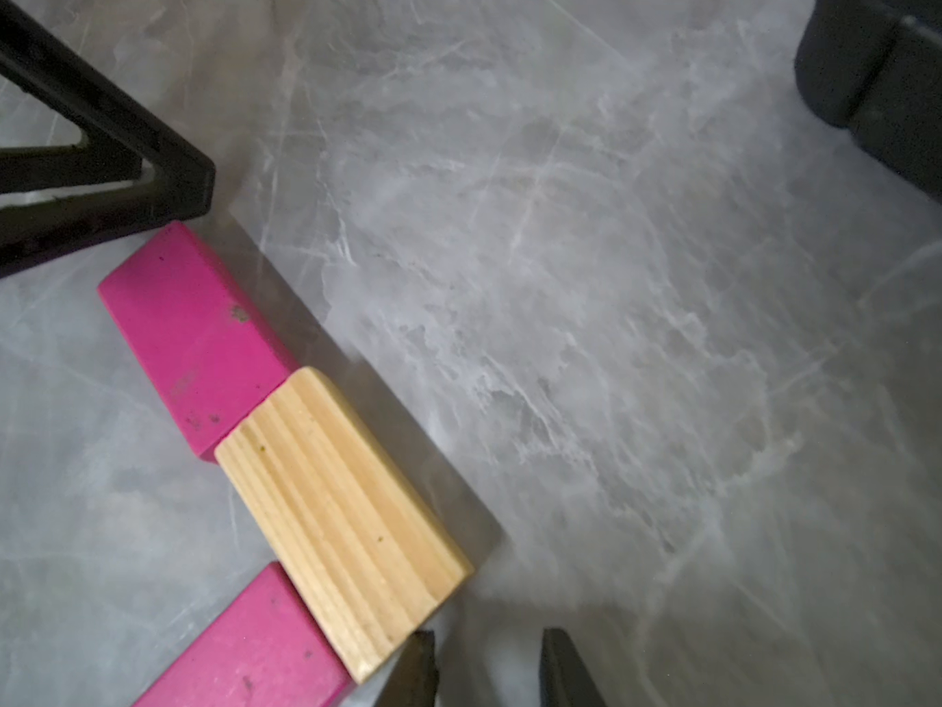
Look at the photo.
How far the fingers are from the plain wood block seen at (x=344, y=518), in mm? approximately 40 mm
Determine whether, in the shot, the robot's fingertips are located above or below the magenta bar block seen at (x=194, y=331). below
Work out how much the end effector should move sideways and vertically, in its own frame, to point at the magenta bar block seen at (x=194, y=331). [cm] 7.4 cm to the left; 4.8 cm up
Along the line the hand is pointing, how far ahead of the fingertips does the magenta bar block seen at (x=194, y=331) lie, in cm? approximately 4.8 cm
